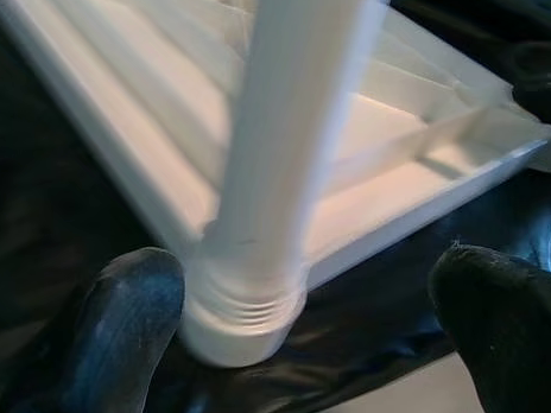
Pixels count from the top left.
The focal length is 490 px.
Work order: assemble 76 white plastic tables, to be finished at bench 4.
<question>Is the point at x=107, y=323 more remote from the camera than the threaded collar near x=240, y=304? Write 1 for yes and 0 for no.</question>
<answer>0</answer>
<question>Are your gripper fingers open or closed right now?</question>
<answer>They are open.</answer>
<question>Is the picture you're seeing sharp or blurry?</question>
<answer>It's blurry, with the white parts smeared as if by motion.</answer>
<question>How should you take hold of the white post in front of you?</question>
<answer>Close your fingers evenly on both sides of the post and grip it firmly but without crushing the plastic.</answer>
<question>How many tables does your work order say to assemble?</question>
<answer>The work order says to assemble 76 tables.</answer>
